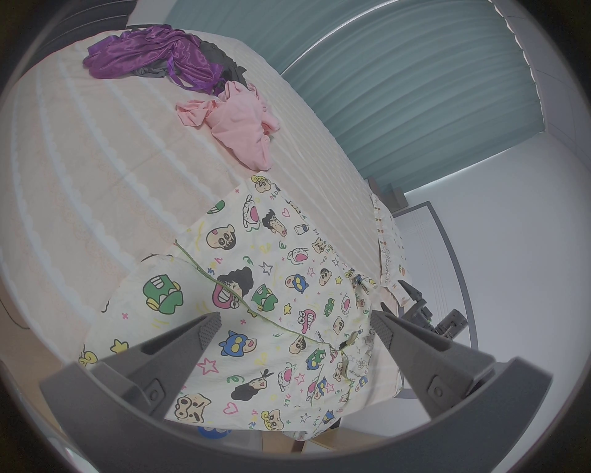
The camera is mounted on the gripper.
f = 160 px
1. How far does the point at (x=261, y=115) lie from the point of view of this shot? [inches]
The depth is 11.6 inches.
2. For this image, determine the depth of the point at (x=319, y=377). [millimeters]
Looks like 262 millimeters.
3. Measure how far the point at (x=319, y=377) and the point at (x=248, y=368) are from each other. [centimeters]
Close to 17.8 centimeters.
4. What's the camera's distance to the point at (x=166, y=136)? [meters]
Looks like 0.201 meters.
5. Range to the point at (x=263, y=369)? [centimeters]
Depth: 18.9 centimeters.
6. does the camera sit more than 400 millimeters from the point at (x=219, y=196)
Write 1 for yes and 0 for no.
0
